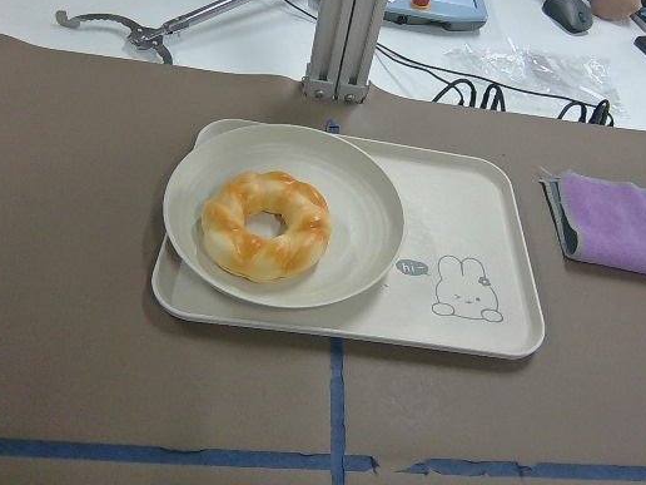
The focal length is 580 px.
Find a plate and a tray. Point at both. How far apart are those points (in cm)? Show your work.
Plate: pixel (366, 208), depth: about 52.3 cm
Tray: pixel (457, 291), depth: about 48.7 cm
Difference in the image plane: about 10.1 cm
Depth difference = 52.3 - 48.7 = 3.6 cm
Total distance = sqrt(difference in the image plane^2 + depth difference^2) = sqrt(10.1^2 + 3.6^2) = 10.7 cm
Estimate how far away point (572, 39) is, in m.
1.06
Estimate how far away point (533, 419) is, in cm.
42.1
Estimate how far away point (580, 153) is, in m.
0.66
